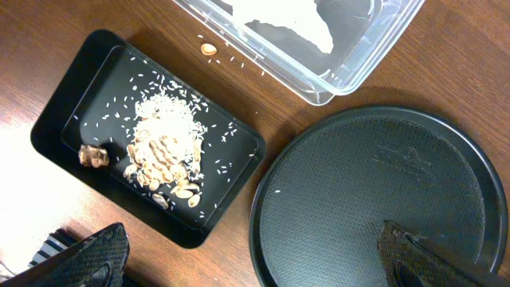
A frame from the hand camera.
Q1. Point the gripper at the small black tray @ x=108, y=62: going by the camera picture, up or down?
A1. Up.

